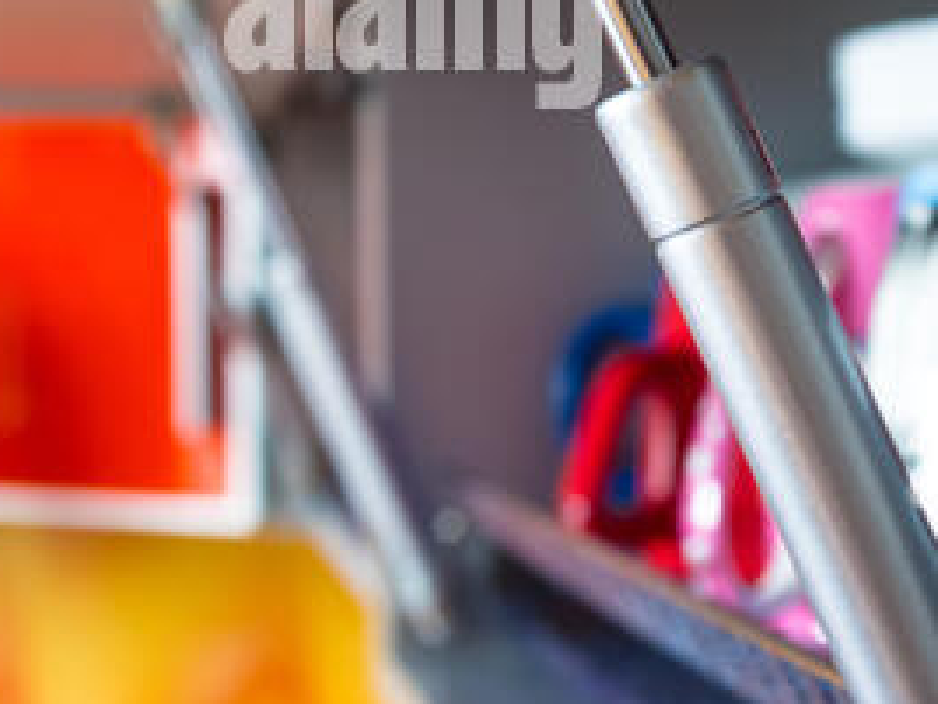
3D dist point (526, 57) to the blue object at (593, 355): 6.6cm
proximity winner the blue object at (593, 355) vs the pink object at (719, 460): the pink object
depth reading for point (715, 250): 27.7cm
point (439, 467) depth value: 55.3cm
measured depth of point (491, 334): 55.5cm
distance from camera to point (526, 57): 55.9cm
